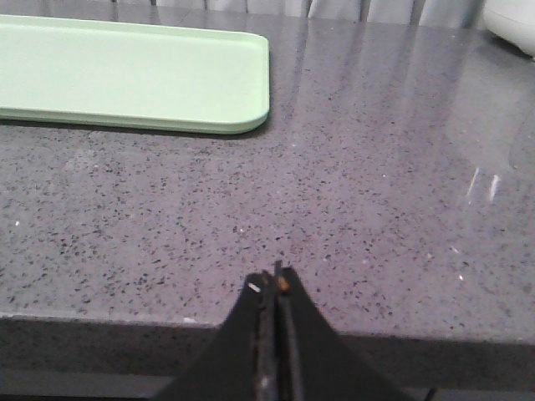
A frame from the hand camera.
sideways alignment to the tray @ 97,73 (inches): left: 6
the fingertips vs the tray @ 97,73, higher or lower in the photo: lower
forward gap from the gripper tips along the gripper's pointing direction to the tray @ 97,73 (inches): 12
